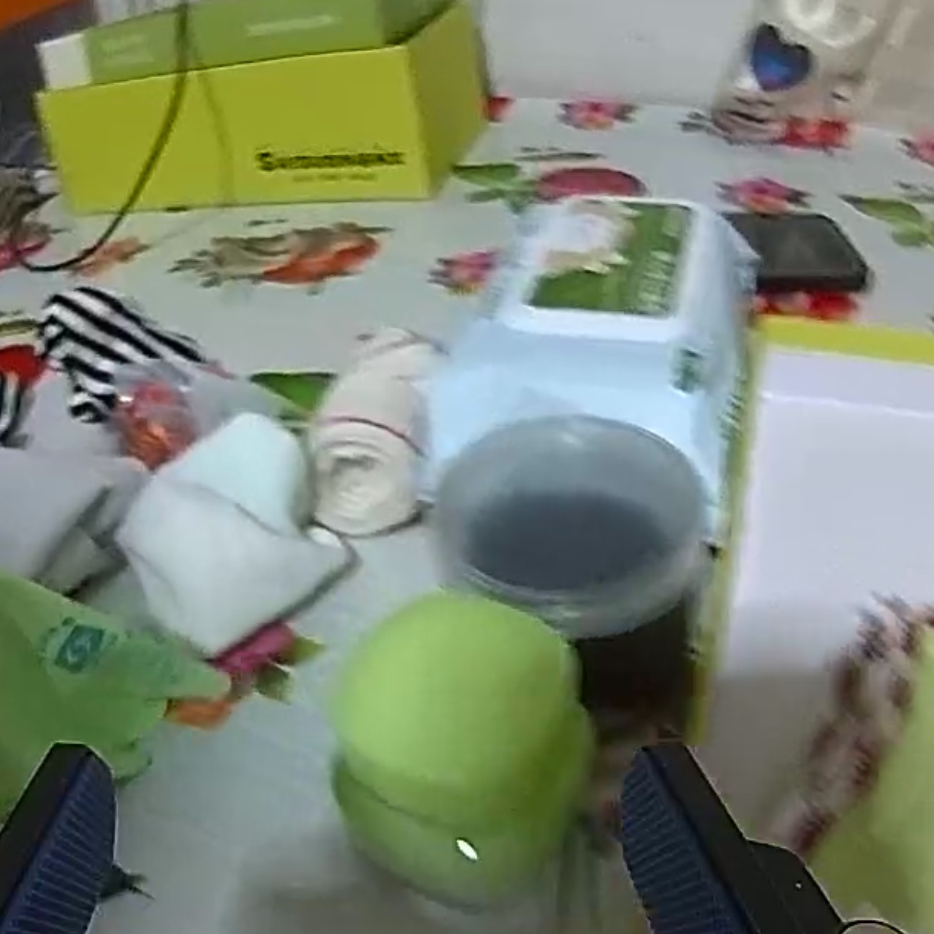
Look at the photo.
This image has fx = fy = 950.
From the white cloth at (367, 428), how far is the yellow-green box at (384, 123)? 11.6 inches
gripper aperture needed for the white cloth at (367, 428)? 1.4 inches
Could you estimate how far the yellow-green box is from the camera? 20.1 inches
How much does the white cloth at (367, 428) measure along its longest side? 2.8 inches
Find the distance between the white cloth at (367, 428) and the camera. 11.5 inches
